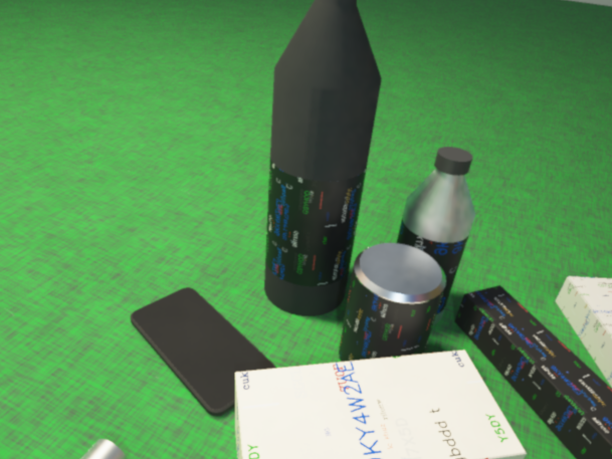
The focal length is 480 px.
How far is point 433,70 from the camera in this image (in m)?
1.312

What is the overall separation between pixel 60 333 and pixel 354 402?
282 millimetres

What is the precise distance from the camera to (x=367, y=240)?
606 mm

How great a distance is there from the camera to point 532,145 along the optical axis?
92.0cm

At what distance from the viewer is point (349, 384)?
1.109 ft

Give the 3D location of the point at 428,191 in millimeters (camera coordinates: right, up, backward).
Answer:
(108, 34, -422)

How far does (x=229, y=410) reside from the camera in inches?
15.23

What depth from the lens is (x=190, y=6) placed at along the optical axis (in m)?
1.788

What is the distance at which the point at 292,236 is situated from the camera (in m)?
0.435

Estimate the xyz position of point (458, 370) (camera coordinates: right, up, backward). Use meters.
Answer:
(0.113, -0.104, -0.357)

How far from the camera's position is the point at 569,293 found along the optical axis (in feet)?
1.683

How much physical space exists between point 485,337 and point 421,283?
13.3cm

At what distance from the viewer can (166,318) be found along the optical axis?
1.493 feet

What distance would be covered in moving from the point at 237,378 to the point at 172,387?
0.098 m

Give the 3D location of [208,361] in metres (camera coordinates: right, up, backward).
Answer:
(-0.085, -0.115, -0.418)

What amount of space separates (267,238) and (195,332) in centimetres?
11.1

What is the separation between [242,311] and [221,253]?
0.100 m

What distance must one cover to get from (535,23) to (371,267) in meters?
2.196
